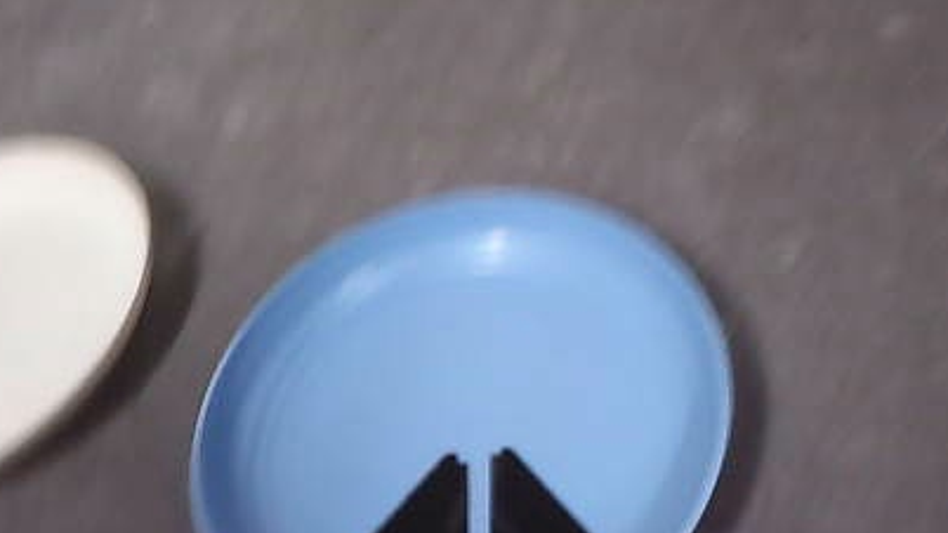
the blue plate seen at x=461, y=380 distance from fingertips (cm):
29.2
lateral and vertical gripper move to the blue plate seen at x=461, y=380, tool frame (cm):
left by 0.5 / down by 13.2
